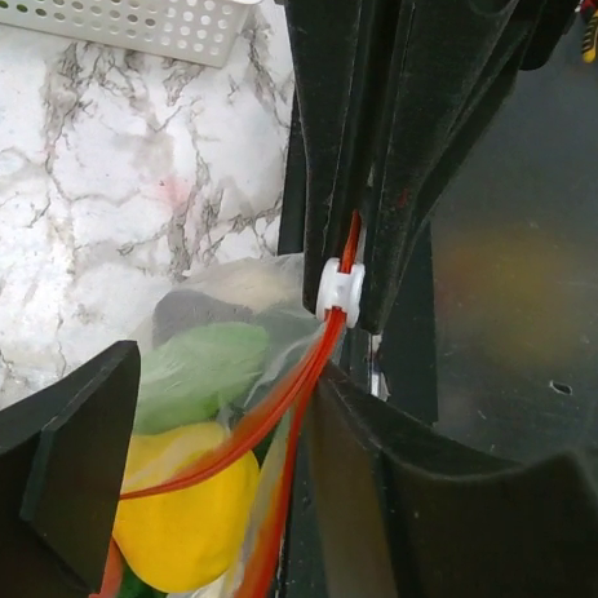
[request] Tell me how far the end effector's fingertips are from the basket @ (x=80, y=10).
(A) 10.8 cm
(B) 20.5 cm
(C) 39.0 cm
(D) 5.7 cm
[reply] C
